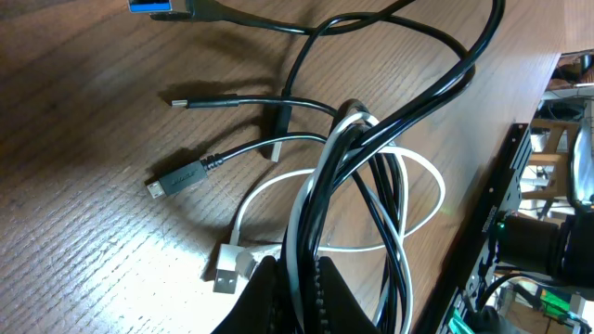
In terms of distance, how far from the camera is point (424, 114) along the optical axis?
0.113 meters

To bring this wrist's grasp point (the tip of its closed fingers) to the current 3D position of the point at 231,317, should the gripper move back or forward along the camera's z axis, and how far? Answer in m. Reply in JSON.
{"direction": "back", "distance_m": 0.035}

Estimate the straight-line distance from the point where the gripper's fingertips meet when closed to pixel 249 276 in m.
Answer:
0.070

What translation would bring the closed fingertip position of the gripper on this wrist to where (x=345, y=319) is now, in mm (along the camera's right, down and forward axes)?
(10, -4, -36)

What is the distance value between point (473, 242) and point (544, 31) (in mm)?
452

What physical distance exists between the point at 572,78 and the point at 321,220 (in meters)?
3.519

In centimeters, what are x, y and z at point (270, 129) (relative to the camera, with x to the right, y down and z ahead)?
(-1.7, -2.3, 18.3)

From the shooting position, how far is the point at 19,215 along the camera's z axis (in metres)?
0.113

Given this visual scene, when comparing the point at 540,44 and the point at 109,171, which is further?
the point at 540,44

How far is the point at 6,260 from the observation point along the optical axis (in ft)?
0.367

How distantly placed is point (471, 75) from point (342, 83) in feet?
0.353

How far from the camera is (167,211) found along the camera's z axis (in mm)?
148

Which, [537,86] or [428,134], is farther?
[537,86]

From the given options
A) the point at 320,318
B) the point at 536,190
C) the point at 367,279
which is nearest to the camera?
the point at 320,318

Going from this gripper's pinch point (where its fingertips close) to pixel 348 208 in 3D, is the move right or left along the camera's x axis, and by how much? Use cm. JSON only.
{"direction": "right", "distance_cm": 4.0}

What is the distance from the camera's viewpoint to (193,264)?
0.160m

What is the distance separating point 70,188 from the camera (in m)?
0.122

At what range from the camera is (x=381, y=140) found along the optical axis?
0.355 feet

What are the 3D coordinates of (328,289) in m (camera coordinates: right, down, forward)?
(0.007, 0.029, 0.070)

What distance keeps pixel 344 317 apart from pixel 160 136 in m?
0.120

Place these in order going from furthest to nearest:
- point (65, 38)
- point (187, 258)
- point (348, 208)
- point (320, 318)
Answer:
point (348, 208) → point (187, 258) → point (65, 38) → point (320, 318)

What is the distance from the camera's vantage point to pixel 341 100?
220 mm

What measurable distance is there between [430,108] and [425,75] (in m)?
0.206

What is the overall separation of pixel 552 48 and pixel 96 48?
0.794 meters

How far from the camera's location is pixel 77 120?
121mm

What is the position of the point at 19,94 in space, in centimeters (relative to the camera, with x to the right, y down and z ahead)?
(-10.3, -2.7, 10.9)

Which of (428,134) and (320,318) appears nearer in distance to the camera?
(320,318)
